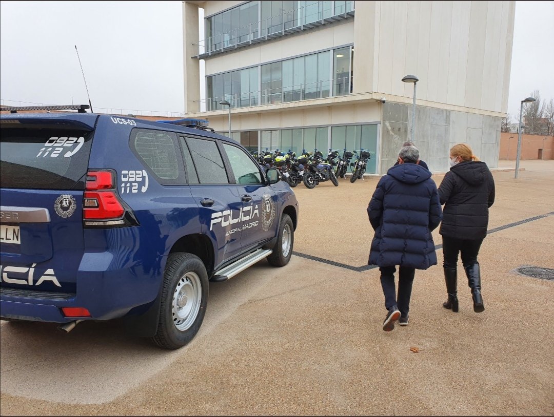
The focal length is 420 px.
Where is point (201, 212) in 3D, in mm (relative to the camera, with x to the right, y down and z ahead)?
(-647, 38, 3623)

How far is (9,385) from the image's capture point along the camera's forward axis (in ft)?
9.41

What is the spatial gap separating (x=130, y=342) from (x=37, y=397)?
876 millimetres

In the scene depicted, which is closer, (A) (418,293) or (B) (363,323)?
(B) (363,323)

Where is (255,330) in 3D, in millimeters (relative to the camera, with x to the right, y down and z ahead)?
(-194, 1114, 3834)

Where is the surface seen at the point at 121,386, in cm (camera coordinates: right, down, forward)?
(-107, 123, 290)

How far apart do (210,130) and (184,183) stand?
1303 mm

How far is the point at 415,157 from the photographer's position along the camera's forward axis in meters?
3.82

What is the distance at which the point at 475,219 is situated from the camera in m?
4.21

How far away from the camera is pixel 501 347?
362cm

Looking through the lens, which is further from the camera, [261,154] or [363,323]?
[261,154]

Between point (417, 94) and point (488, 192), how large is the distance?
66.0ft

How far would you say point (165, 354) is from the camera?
3346 millimetres

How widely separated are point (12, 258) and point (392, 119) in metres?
21.1

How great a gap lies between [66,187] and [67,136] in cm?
39

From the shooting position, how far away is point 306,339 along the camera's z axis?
12.0 ft

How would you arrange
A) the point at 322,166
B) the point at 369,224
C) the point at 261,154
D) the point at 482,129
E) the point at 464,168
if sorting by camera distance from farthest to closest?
1. the point at 482,129
2. the point at 261,154
3. the point at 322,166
4. the point at 369,224
5. the point at 464,168

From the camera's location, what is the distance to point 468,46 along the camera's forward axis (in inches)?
991

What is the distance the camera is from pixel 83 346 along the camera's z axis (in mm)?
3439

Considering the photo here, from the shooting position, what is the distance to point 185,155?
3.83 metres

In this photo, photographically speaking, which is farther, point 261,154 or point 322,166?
point 261,154

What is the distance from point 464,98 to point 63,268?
27.6m

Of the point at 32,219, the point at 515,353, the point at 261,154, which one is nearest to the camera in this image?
the point at 32,219
